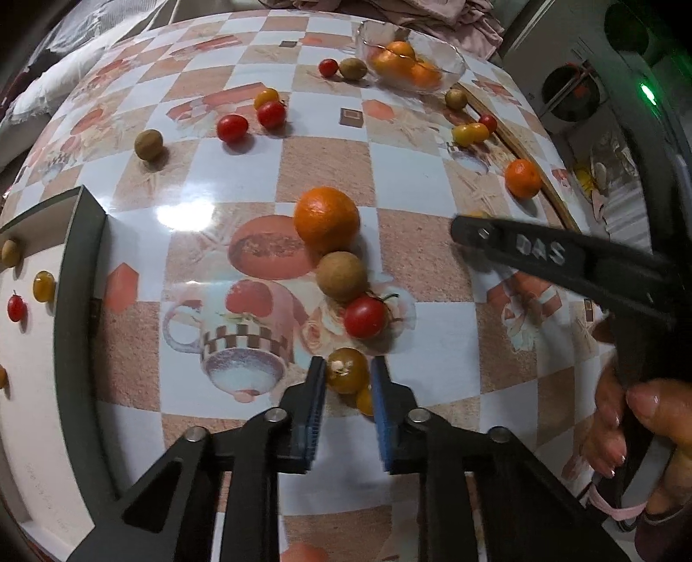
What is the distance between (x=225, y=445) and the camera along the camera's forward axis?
6.6 centimetres

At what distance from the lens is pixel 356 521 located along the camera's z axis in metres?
0.117

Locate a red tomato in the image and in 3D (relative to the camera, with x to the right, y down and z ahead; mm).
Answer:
[365, 317], at (8, 11, 130)

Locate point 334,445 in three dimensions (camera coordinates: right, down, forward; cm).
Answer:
(-0.8, 8.2, 12.9)

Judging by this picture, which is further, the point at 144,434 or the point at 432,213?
the point at 432,213

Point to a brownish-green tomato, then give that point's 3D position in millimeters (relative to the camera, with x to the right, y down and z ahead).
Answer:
(346, 368), at (-1, 35, 123)

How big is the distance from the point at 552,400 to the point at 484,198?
0.187 metres

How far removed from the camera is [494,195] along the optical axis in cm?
20.2

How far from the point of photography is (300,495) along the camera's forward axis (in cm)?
11.7

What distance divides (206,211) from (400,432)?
0.516 ft

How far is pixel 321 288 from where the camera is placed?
135mm

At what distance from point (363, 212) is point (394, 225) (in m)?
0.022

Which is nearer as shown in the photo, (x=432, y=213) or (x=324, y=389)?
(x=324, y=389)

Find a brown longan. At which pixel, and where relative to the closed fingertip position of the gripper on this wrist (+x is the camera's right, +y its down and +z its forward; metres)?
(342, 275), offset (-0.003, -0.044, -0.001)

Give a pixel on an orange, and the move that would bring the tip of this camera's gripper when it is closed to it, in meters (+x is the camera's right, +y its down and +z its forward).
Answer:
(326, 219), offset (-0.011, -0.071, -0.005)

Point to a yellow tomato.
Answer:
[365, 399]

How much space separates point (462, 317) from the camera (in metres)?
0.164

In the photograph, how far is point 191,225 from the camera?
140 millimetres

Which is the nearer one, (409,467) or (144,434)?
(409,467)

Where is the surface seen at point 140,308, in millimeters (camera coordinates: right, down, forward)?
(-122, 8, 121)

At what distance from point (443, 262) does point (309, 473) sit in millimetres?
155

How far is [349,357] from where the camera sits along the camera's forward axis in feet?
0.414
